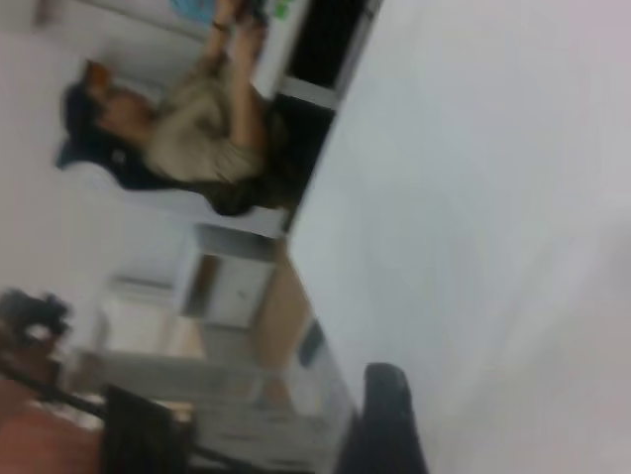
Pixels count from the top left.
Give the depth of the seated person at pixel (187,129) relative to the camera.
(a) 3.86 m
(b) 1.88 m
-> b
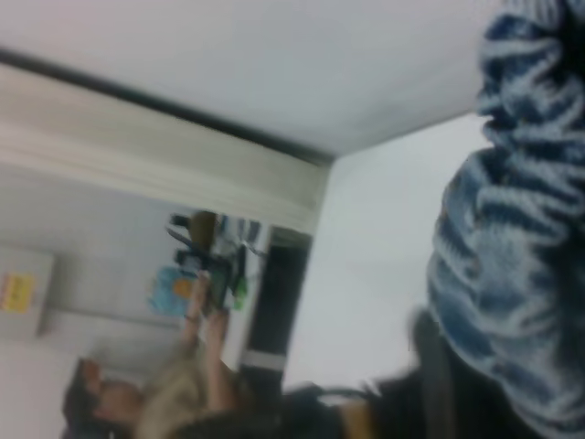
Give the depth of the person at pixel (174,403) relative to the camera.
(a) 1.04 m
(b) 0.51 m
(c) 2.09 m
-> c
